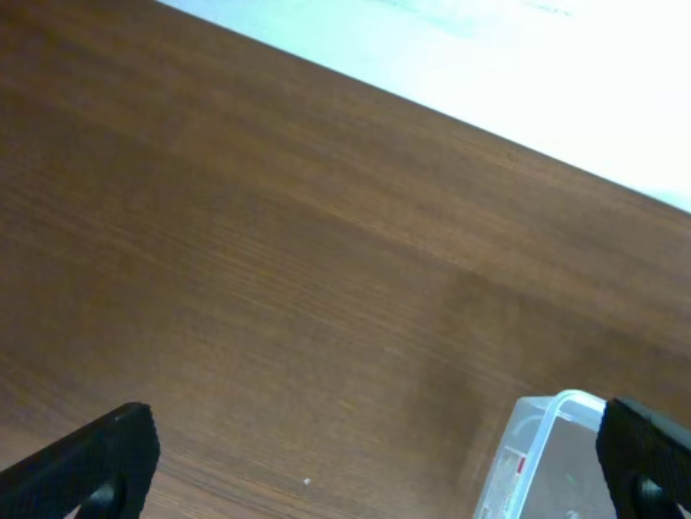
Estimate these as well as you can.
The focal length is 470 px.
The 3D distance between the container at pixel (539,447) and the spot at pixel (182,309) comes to 32.3 centimetres.
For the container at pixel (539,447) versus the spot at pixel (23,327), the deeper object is the spot at pixel (23,327).
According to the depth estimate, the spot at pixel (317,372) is 43.0 centimetres from the camera.
